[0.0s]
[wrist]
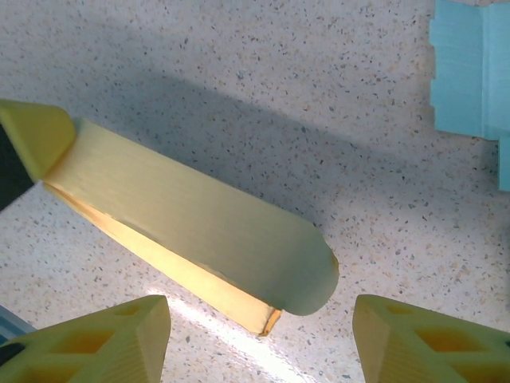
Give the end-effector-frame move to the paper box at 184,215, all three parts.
Left 3.3 centimetres, up 0.3 centimetres and forward 5.1 centimetres
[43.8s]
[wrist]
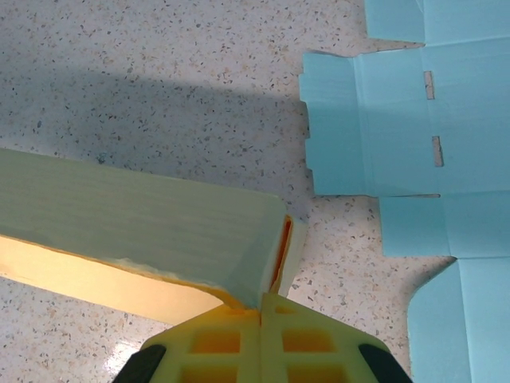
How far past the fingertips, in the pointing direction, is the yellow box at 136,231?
0.8 centimetres
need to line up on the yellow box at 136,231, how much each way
Left 3.6 centimetres and up 2.3 centimetres
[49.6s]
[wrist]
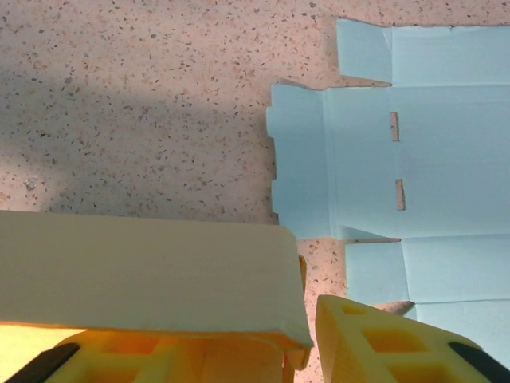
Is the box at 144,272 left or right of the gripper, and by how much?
Left 3.1 centimetres
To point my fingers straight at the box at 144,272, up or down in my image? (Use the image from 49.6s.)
Up
